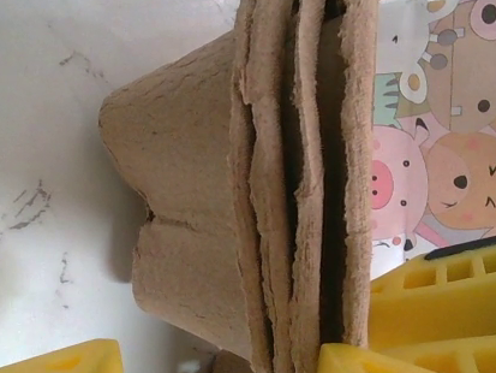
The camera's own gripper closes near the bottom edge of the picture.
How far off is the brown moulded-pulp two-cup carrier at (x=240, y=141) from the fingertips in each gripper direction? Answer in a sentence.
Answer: Travel 0.003 m to the right, 0.045 m up and 0.006 m forward.
